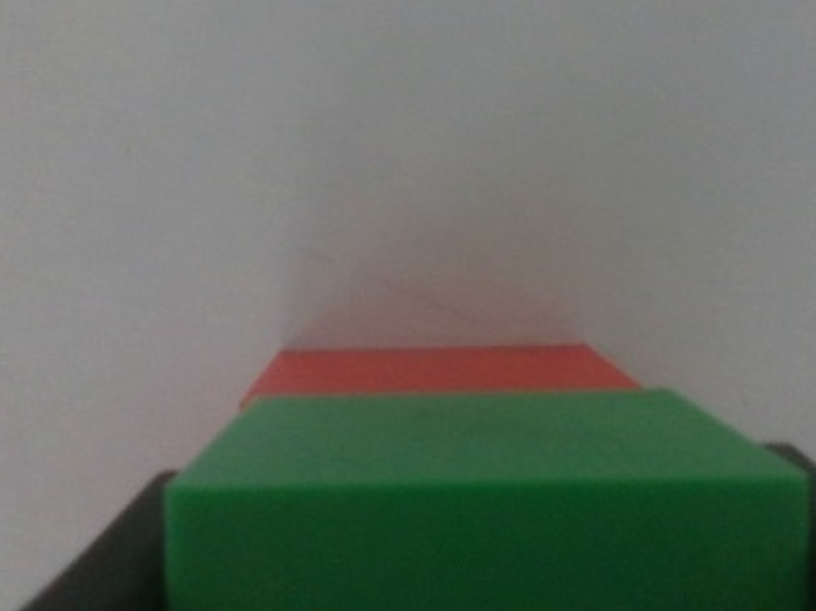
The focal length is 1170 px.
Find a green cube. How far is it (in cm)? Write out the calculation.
Pixel: (463, 557)
Endpoints: (167, 557), (804, 557)
Apparent span = 804 − 167 = 637 px
Real span ≈ 5.1 cm
Distance = focal length × real span ÷ apparent span = 1170 × 5.1 ÷ 637 = 9.4 cm
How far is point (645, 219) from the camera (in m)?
0.184
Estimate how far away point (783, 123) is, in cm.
18.5
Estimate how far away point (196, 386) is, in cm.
18.2
